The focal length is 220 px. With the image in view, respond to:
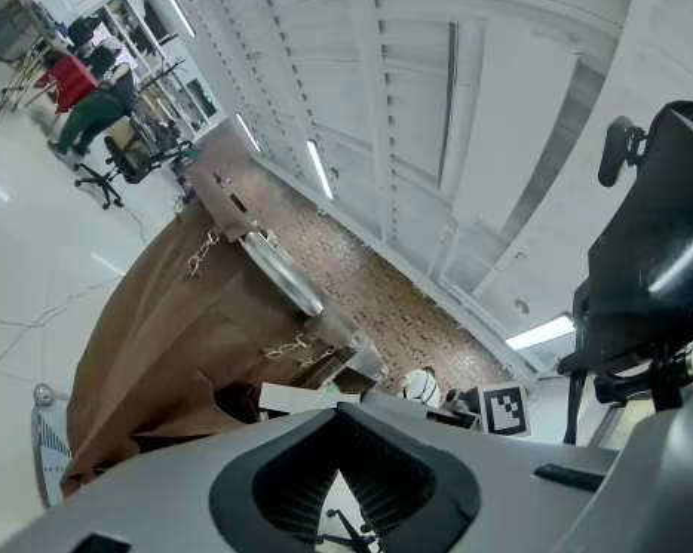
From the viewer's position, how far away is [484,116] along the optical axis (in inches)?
43.49

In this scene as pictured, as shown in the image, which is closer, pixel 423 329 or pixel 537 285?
pixel 537 285

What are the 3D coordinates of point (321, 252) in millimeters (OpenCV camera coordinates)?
(-402, -383, 3553)

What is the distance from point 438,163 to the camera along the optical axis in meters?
1.951

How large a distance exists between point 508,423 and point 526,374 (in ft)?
11.715

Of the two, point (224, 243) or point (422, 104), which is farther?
point (422, 104)

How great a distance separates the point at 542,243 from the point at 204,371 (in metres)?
2.293

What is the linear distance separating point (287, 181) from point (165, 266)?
169.49 inches

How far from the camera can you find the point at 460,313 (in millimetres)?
3026

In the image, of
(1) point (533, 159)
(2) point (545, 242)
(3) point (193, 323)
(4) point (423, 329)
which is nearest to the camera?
(3) point (193, 323)

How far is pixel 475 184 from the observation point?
154.5 centimetres

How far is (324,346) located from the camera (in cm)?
34.9

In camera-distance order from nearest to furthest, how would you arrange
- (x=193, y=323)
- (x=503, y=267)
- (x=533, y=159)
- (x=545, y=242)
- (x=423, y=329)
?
1. (x=193, y=323)
2. (x=533, y=159)
3. (x=545, y=242)
4. (x=503, y=267)
5. (x=423, y=329)

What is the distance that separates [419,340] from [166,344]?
3.138 metres

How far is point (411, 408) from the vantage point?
246mm

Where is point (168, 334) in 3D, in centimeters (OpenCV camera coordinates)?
(-21.5, 6.8, 22.2)

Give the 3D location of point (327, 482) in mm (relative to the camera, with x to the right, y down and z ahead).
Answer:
(-9, 100, 84)

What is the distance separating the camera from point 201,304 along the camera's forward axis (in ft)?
0.753

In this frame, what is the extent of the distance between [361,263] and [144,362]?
10.857 feet

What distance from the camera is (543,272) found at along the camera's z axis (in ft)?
5.568

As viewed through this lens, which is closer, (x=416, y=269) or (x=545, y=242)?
(x=545, y=242)

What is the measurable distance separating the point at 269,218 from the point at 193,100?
9.251 ft

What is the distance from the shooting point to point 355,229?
369.3 cm
